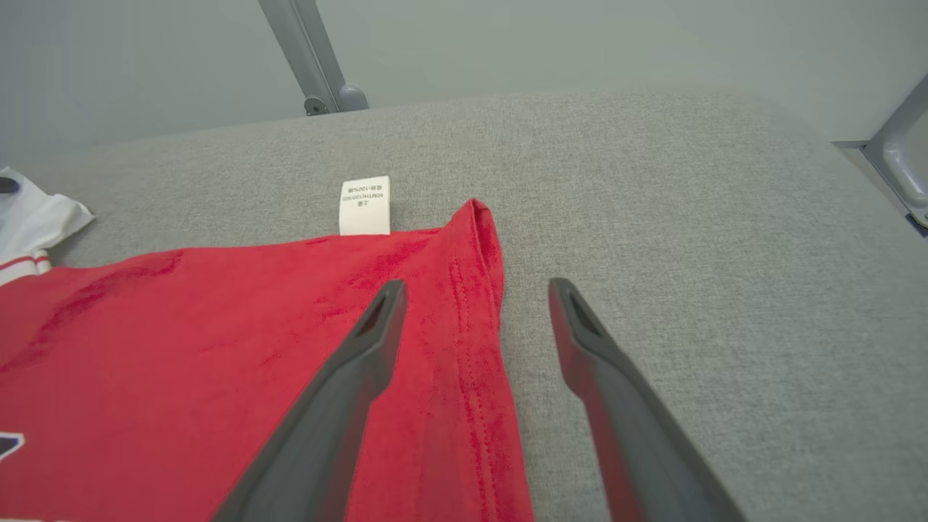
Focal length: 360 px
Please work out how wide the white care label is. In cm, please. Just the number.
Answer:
2.6
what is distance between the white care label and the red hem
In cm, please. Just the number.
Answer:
9.8
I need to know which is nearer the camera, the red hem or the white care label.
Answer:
red hem
